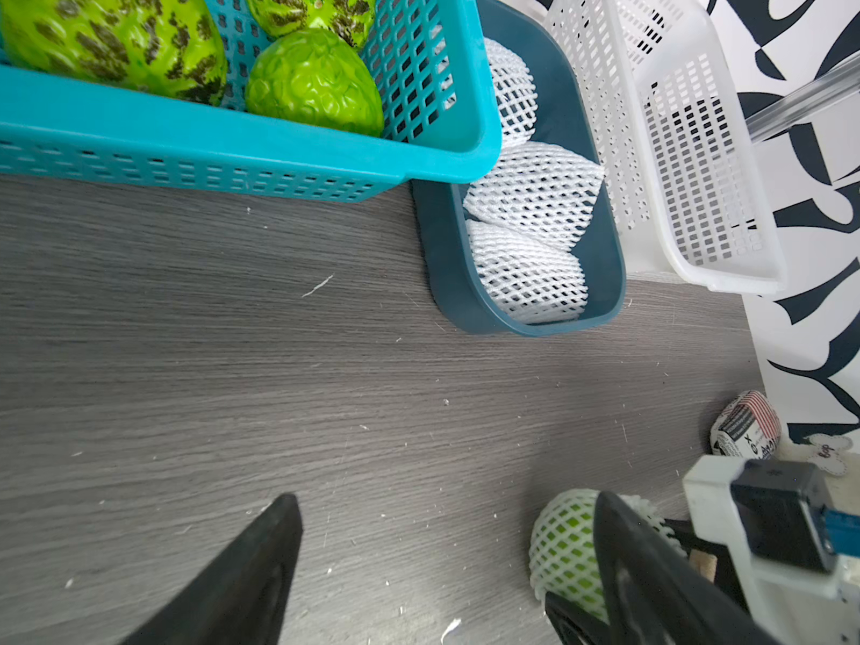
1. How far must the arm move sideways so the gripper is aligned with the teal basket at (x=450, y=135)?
right 0.6cm
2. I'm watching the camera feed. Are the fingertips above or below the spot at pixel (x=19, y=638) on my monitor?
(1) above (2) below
1
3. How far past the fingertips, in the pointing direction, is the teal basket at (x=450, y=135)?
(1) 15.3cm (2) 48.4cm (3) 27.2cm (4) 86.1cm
1
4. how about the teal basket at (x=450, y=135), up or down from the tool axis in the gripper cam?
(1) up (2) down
1
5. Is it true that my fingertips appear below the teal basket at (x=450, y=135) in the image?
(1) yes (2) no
1
